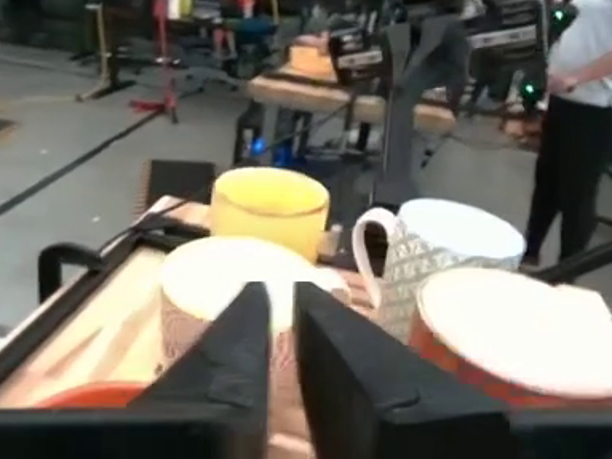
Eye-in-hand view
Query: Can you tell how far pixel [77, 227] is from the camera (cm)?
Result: 261.2 cm
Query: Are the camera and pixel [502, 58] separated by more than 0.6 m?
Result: nope
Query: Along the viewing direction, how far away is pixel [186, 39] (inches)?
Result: 203.6 in
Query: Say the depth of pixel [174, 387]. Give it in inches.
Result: 2.4 in
